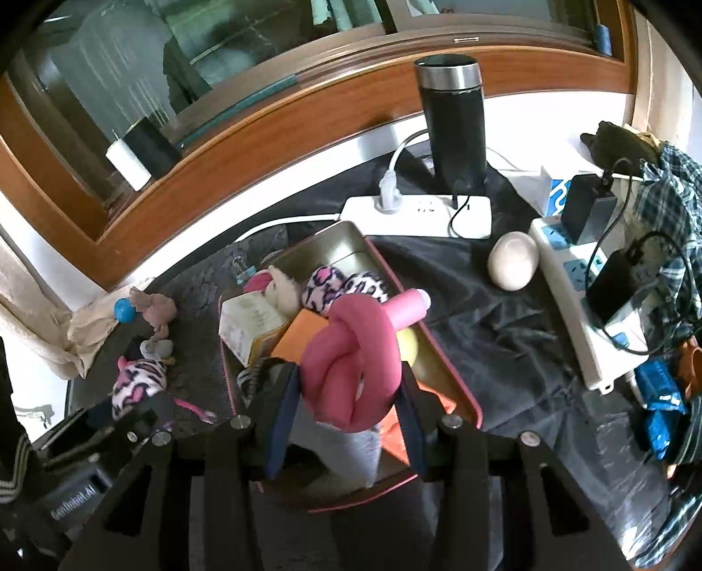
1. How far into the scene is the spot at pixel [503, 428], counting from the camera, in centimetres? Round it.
roughly 18 centimetres
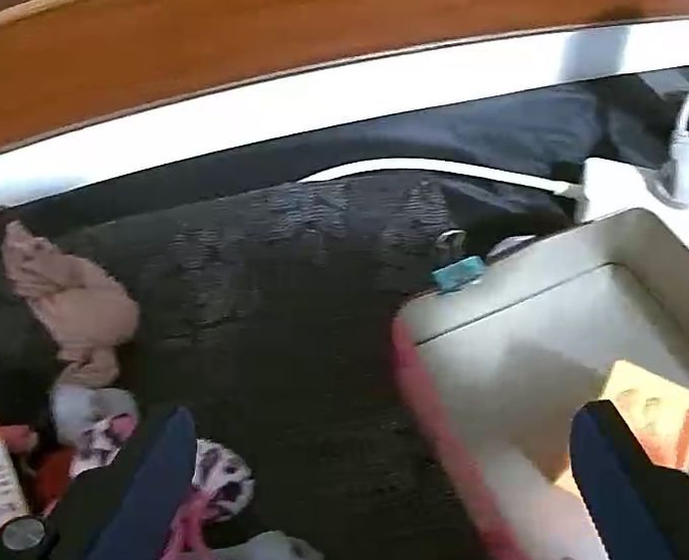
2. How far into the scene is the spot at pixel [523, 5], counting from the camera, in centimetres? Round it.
roughly 44 centimetres
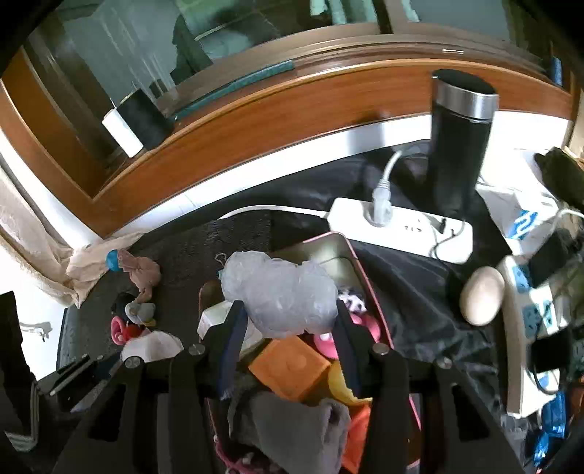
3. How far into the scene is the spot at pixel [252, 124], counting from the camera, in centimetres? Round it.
roughly 31 centimetres
